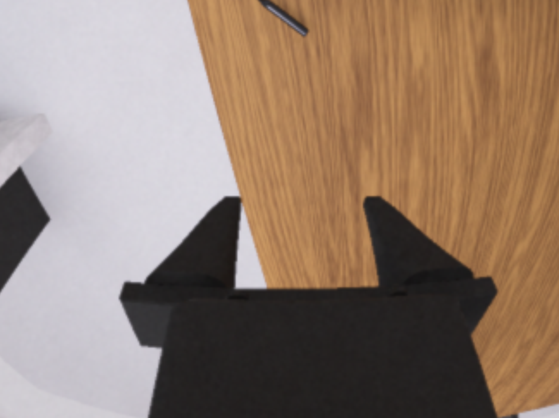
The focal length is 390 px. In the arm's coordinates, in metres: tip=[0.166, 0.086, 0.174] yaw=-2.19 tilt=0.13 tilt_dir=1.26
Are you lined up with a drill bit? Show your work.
Drill bit: pixel (265, 4)
Spot straight below the gripper: (315, 66)
Gap right in the picture: about -0.028 m
Gap up in the picture: about 0.038 m
Picture right, in the arm's axes = (cos(yaw), sin(yaw)) = (cos(-2.19), sin(-2.19)) = (-0.580, -0.814)
Picture up, in the arm's axes = (-sin(yaw), cos(yaw)) = (0.814, -0.580)
Move = gap right * picture right + gap up * picture up = -0.028 * (-0.580, -0.814) + 0.038 * (0.814, -0.580) = (0.047, 0.001) m
Target = tip + move = (0.166, 0.086) + (0.047, 0.001) = (0.213, 0.087) m
Length of the move = sqrt(0.047^2 + 0.001^2) = 0.047 m
Lined up (within 0.02 m)? 0.047 >= 0.02, so no
